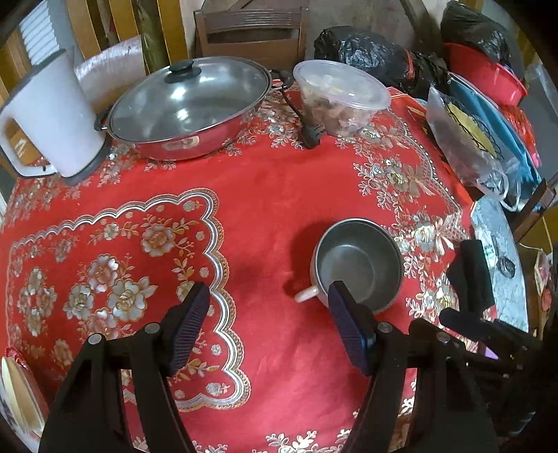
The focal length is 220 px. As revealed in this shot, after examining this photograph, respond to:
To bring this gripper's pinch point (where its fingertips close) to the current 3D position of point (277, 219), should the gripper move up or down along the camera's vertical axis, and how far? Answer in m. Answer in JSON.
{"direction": "up", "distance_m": 0.047}

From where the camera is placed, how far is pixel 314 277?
0.20 meters

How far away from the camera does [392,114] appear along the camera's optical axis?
391 mm

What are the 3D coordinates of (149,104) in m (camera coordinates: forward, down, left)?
(0.308, -0.232, 0.222)

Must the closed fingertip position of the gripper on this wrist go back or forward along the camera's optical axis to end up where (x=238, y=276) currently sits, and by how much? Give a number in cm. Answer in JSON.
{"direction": "forward", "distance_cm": 10.6}

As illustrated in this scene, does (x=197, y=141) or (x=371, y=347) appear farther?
(x=197, y=141)

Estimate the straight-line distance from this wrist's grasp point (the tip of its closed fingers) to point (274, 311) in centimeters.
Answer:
10.7

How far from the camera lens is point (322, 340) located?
0.21 metres

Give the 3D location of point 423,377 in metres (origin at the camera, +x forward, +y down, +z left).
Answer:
(0.052, 0.058, -0.061)

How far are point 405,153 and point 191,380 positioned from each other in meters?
0.49

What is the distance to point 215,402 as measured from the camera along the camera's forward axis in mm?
174

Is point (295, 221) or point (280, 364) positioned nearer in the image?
point (280, 364)

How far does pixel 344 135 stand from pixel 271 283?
0.27 m

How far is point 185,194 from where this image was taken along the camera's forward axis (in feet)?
0.91

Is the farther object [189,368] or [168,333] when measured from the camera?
[189,368]

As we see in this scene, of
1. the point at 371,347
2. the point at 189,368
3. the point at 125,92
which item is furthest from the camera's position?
the point at 125,92

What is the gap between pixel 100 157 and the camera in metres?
0.30

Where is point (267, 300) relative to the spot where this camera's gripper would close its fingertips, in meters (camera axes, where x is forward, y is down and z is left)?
(0.096, 0.044, 0.001)

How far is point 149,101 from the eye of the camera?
30.6cm

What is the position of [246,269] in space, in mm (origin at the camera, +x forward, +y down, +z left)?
(240, 46, 25)

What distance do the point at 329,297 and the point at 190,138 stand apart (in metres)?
0.23

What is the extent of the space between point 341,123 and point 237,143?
172 millimetres

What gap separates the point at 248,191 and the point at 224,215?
0.05 metres

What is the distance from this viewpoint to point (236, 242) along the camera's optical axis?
25.4 centimetres

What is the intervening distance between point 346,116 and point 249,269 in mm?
268

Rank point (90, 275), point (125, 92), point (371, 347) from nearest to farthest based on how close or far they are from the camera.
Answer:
1. point (371, 347)
2. point (90, 275)
3. point (125, 92)

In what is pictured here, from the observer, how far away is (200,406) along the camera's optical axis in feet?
0.56
